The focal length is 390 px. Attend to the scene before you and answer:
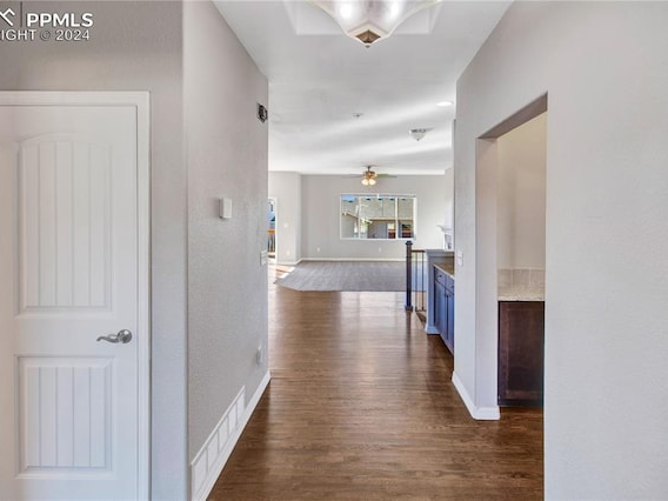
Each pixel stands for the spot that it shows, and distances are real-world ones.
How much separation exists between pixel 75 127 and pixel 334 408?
2464 millimetres

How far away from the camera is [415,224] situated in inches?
510

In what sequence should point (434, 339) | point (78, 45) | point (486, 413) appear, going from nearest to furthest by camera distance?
point (78, 45) < point (486, 413) < point (434, 339)

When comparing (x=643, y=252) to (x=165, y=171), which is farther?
(x=165, y=171)

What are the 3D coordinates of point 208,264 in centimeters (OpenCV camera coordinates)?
(-68, 7, 207)

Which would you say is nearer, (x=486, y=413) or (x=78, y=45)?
(x=78, y=45)

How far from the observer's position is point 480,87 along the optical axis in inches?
107

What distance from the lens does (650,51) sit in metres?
1.13

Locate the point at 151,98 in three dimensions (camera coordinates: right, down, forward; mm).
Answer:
(-840, -699, 1755)

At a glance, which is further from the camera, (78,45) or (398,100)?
(398,100)

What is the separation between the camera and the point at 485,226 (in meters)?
2.80

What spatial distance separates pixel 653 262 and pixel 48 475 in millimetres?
2587

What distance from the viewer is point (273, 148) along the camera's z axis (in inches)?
283

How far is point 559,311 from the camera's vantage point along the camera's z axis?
1.65 metres

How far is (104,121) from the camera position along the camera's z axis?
5.77ft

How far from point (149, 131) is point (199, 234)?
1.74 ft

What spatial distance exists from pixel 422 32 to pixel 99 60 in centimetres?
185

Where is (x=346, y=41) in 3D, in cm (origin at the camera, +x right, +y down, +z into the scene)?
(8, -140, 260)

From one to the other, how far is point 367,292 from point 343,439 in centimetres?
527

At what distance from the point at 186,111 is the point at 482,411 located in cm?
274

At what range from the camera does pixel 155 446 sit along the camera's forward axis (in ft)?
5.92

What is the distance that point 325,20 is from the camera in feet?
7.96

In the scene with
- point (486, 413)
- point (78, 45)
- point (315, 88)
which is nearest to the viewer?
point (78, 45)
